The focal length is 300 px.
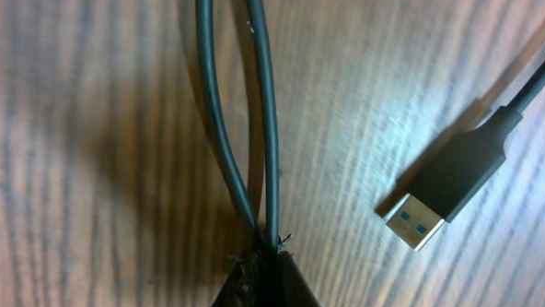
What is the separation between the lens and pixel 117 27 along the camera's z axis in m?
0.07

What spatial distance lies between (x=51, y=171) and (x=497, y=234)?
0.15 metres

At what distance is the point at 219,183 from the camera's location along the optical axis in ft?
0.29

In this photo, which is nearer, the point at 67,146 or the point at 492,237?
the point at 67,146

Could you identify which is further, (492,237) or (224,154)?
(492,237)

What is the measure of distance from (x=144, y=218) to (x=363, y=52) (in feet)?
0.26

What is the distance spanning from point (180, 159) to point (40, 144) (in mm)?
38

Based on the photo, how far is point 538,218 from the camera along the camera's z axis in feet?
0.35

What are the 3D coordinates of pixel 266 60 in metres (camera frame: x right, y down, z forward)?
(-0.002, -0.025, 0.079)

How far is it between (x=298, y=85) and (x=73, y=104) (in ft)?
0.20

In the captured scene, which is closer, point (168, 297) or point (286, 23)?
point (286, 23)

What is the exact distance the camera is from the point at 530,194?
0.337 feet

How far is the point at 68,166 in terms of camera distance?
84 mm

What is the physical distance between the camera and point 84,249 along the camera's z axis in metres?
0.09

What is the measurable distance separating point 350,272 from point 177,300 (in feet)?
0.20

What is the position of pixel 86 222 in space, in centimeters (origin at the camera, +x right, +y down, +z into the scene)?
(-5.6, 2.1, 9.0)

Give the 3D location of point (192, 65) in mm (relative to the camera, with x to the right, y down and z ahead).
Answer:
(-21, -23, 79)

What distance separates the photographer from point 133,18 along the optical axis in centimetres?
7.4

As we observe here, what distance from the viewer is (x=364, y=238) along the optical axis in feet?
0.33

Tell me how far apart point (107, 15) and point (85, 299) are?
89mm

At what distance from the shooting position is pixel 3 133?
80 millimetres
